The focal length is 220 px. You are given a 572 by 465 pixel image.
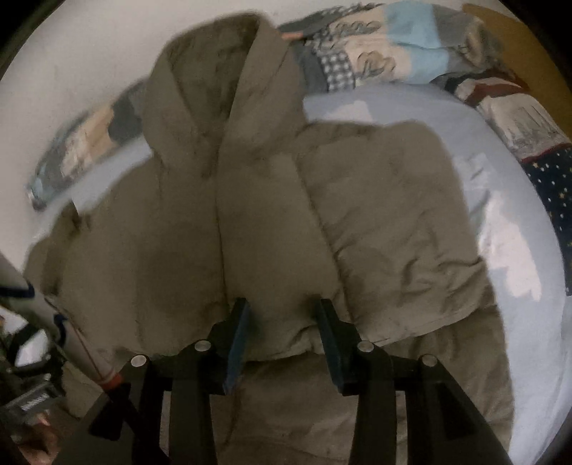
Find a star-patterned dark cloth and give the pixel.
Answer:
[551, 186]

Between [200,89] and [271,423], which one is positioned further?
[200,89]

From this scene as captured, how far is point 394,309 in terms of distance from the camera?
0.118 meters

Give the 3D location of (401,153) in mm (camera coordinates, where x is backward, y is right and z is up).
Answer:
(-155, 102, 78)

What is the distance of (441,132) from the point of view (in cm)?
24.4

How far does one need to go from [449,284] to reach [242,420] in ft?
0.531

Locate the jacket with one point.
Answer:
(268, 222)

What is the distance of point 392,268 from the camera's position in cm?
12.7

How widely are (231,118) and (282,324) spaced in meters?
0.276

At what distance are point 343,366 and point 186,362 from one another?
56 mm

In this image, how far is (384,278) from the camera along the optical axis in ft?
0.412

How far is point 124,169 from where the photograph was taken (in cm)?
41.1

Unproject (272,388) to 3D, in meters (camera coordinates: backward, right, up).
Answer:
(-0.113, -0.006, -0.086)

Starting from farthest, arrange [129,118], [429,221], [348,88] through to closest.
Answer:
1. [129,118]
2. [348,88]
3. [429,221]

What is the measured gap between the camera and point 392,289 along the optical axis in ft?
0.402

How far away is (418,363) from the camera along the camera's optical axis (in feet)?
0.202

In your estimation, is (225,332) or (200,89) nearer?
(225,332)

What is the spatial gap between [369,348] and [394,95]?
1.522 feet

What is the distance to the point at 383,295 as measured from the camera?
0.401ft
